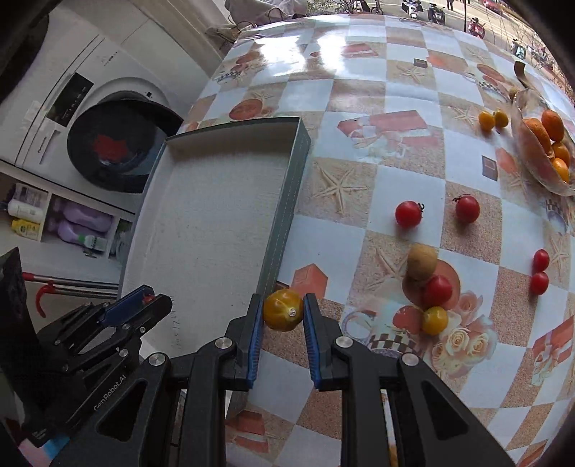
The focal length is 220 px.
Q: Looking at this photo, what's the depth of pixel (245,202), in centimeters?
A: 22.0 centimeters
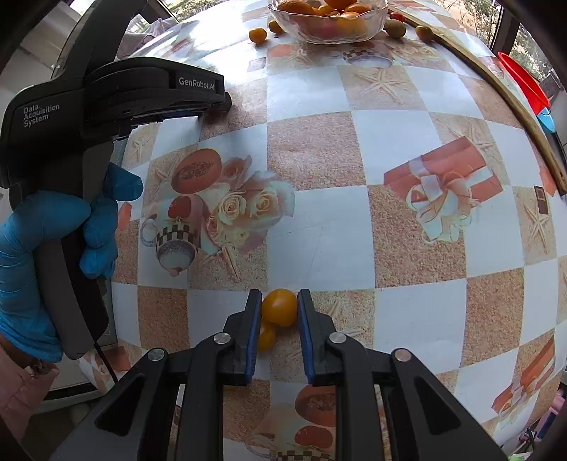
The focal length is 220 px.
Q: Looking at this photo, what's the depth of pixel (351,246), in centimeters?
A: 12.5 centimeters
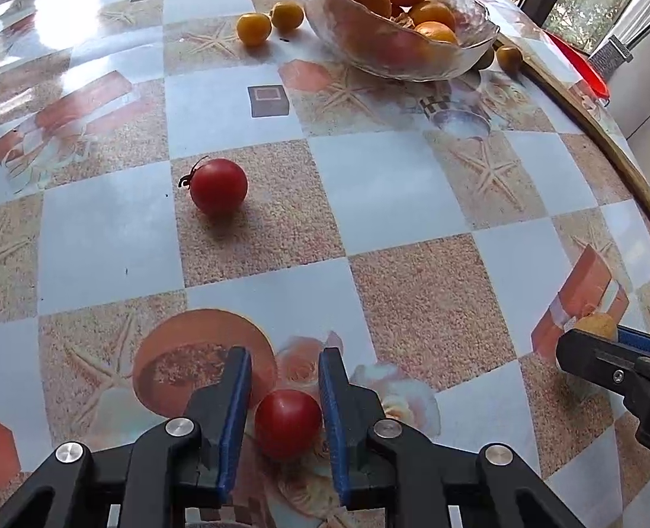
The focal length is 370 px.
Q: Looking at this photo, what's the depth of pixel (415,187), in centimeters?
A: 17.2 centimeters
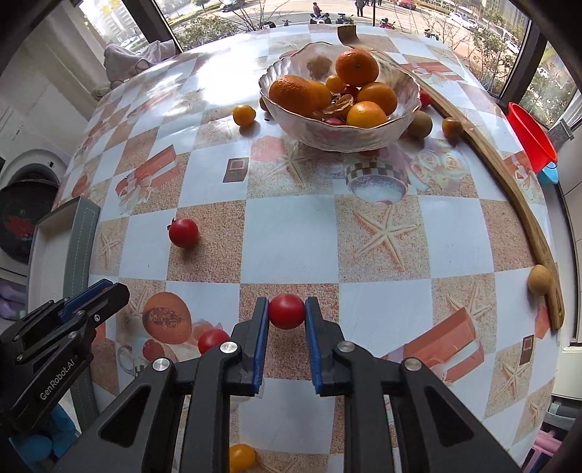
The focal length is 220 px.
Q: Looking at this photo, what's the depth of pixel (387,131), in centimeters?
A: 12.0 centimeters
